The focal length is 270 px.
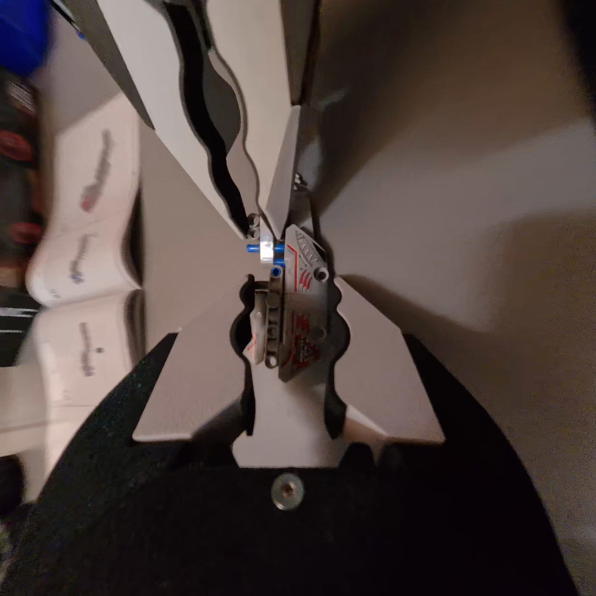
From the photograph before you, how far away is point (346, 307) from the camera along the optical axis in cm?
10.9

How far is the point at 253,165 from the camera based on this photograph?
0.398 ft

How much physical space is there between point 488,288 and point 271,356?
0.109 metres

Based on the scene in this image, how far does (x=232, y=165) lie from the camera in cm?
19.6

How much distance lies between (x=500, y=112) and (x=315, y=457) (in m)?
0.199

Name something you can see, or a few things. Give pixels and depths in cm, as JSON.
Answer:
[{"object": "desk", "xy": [455, 229], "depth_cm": 13.6}]

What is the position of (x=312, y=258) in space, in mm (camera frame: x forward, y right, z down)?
(146, 8, -21)

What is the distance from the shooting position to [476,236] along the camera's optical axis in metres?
0.132

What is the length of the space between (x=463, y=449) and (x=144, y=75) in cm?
16.4

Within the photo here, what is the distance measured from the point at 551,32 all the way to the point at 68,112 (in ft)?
1.333

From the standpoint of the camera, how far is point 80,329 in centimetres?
21.9

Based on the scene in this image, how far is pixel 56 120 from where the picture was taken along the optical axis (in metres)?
0.300

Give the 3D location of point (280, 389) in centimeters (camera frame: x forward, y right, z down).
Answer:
(16.0, -1.0, 5.5)

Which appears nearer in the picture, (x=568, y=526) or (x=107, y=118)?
(x=568, y=526)

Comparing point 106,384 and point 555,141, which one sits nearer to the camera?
point 555,141

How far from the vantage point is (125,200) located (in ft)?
0.750

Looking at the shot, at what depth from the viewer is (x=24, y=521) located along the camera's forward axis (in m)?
0.222

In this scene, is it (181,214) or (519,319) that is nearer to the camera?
(519,319)
